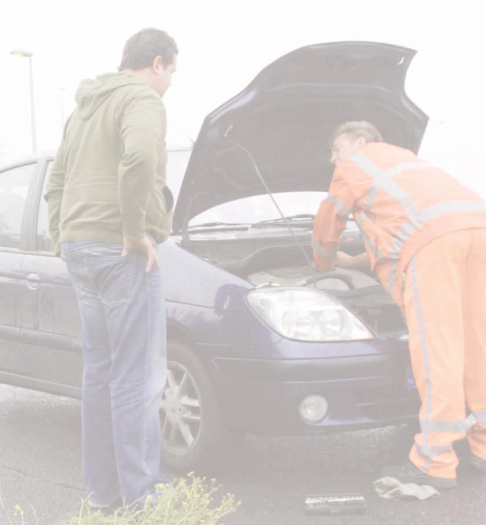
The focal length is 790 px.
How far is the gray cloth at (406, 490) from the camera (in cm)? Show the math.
Edge pixels: (374, 489), (438, 491)
True size ≈ 26.7 cm
Apparent size = √((438 - 374)² + (491 - 489)²) = 64 px
Depth = focal length · true size / apparent size = 790 · 26.7 / 64 = 329.6 cm
